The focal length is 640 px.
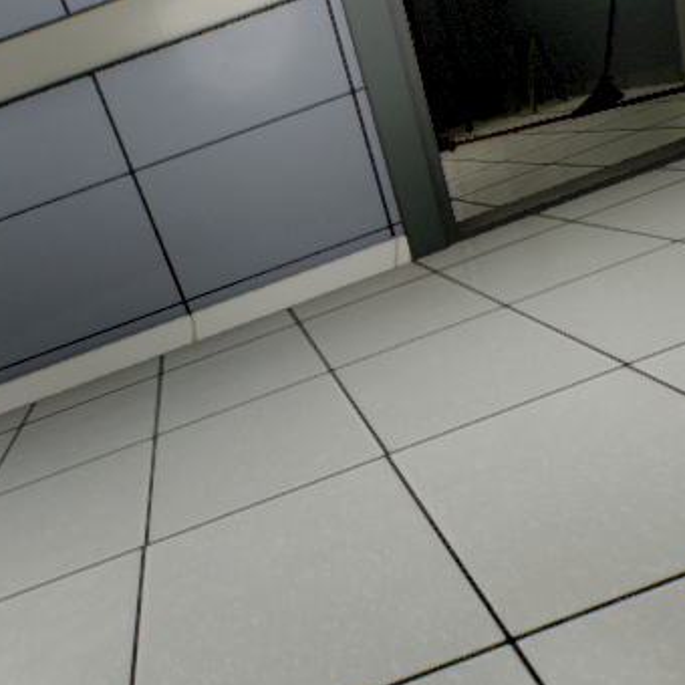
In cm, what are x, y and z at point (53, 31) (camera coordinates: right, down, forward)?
(-91, -97, 193)

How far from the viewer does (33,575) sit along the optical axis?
121 centimetres

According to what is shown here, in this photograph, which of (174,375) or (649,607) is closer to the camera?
(649,607)

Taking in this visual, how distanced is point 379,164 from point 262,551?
1.64m

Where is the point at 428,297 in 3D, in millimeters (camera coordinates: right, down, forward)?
(251, -138, 2050)

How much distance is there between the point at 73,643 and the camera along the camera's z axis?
1.00 metres

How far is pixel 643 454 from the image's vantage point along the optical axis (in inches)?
42.1

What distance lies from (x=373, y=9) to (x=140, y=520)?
180 centimetres

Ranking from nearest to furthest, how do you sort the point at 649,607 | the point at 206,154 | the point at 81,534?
the point at 649,607 → the point at 81,534 → the point at 206,154

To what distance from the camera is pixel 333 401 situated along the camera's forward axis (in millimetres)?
1555

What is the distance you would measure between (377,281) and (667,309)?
41.5 inches

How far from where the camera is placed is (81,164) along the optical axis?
2.11 m

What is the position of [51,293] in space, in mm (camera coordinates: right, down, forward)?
(-1052, -176, 2204)

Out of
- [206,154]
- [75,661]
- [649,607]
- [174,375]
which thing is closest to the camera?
[649,607]

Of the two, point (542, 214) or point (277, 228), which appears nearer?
point (277, 228)

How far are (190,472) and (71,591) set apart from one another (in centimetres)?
37

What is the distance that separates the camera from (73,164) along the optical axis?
211cm

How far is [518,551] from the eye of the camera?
943mm

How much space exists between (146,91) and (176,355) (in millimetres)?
904

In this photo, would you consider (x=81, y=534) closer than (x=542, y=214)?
Yes

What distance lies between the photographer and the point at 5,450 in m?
1.90

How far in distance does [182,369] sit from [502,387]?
1.13 meters

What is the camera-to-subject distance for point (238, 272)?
2.35 m
